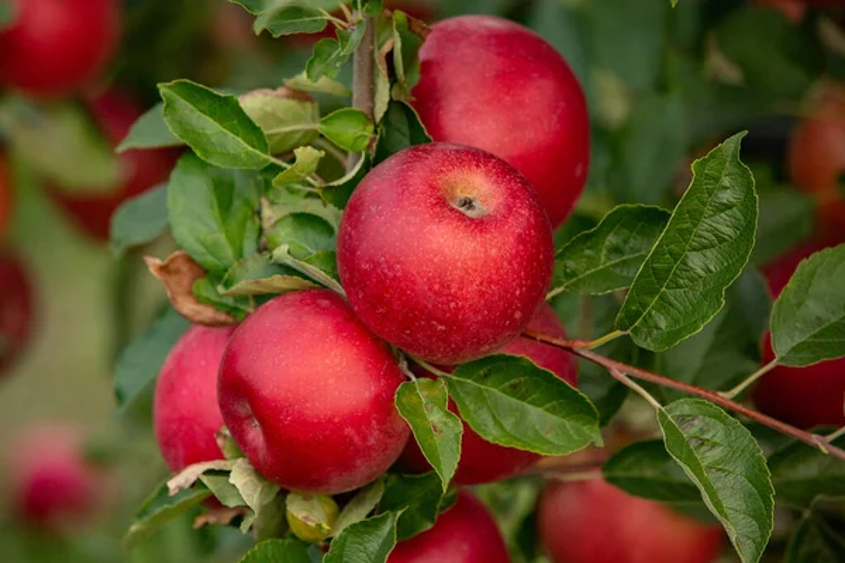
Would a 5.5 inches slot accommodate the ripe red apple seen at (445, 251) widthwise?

Yes

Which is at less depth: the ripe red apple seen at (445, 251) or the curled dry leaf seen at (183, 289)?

ripe red apple

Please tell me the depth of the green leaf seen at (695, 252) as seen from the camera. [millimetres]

629

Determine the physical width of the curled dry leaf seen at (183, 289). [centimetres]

1.7

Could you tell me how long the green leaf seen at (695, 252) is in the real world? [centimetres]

8.0

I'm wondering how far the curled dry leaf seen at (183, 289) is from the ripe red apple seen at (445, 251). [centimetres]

14.4

